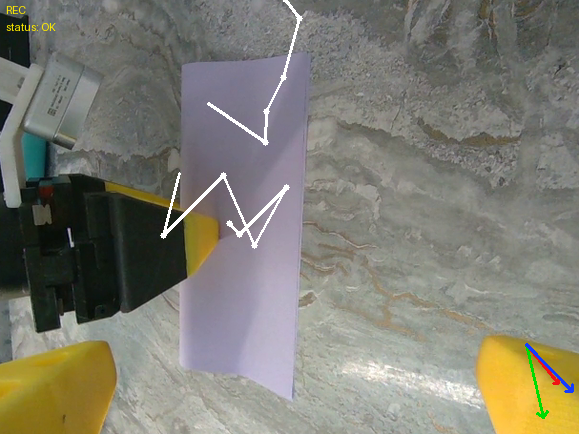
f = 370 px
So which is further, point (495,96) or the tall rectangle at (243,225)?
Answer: the tall rectangle at (243,225)
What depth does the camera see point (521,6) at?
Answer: approximately 0.134m
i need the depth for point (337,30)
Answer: approximately 0.185m
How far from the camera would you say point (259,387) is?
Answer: approximately 0.236m
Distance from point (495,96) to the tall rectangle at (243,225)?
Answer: approximately 0.153m
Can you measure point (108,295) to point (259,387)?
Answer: approximately 0.111m
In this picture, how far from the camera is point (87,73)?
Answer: approximately 0.185m
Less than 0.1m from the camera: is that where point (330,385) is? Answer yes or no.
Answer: no
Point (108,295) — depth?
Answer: approximately 0.189m
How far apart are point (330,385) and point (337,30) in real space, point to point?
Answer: approximately 0.185m
